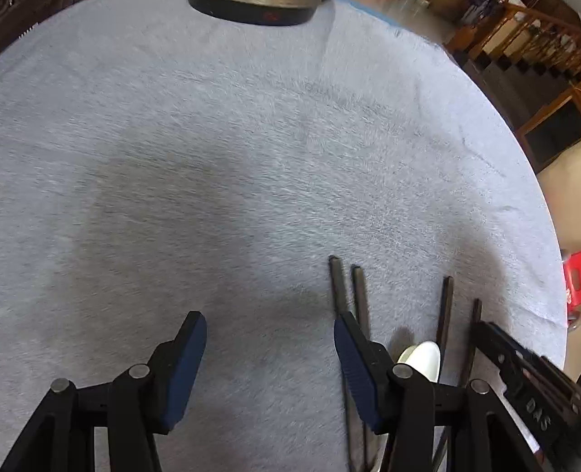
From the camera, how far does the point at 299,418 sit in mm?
120

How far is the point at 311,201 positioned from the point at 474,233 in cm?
15.7

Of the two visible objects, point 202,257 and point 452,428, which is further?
point 202,257

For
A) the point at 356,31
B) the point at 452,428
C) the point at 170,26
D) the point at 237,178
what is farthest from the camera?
the point at 356,31

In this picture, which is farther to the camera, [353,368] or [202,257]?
[202,257]

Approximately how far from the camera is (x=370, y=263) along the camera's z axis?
0.161 metres

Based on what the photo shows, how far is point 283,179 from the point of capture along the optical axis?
6.39 inches

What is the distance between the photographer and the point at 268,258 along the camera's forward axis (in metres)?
0.144

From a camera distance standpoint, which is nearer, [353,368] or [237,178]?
[353,368]

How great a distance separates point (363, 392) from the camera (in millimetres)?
78

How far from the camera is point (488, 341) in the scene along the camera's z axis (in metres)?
0.145

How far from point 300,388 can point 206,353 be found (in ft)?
0.166

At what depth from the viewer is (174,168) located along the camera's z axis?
14.4cm

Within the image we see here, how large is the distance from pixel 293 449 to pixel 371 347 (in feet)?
0.255

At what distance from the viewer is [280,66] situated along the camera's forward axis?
0.201 meters

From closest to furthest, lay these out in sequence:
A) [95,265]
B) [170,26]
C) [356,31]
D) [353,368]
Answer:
[353,368], [95,265], [170,26], [356,31]

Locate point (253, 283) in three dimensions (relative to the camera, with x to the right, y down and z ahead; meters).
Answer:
(-0.018, 0.024, 0.137)

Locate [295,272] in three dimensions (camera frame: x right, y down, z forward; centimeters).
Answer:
(0.2, 1.9, 14.5)

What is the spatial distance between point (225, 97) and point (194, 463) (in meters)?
0.222

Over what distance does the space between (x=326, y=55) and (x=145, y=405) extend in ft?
0.946

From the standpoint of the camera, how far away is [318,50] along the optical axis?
0.227 metres

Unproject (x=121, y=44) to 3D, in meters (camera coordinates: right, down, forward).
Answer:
(-0.144, -0.172, 0.168)

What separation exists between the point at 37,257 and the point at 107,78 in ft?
0.463
